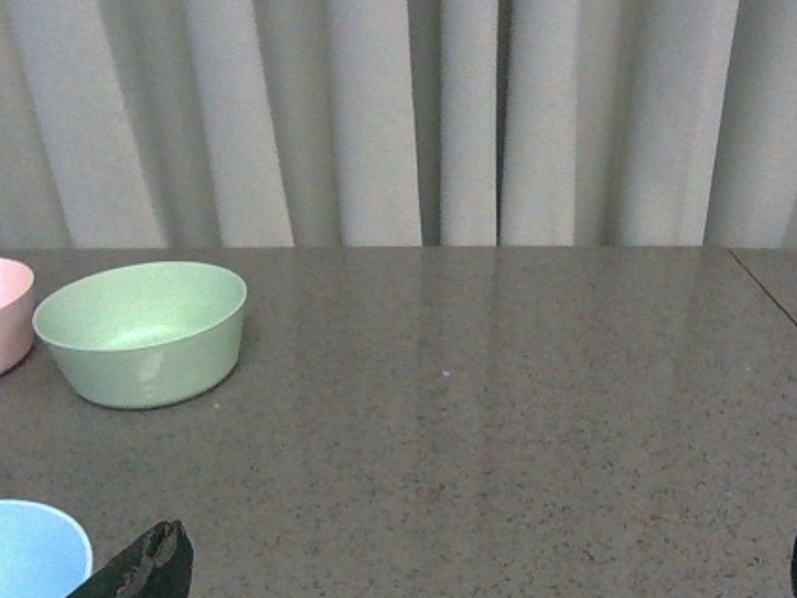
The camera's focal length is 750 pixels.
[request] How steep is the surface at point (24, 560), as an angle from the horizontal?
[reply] ~73°
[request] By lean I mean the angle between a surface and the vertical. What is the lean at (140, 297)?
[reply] ~17°
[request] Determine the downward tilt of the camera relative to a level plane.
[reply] ~25°
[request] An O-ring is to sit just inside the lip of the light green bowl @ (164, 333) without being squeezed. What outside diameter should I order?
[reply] ~11.3 centimetres
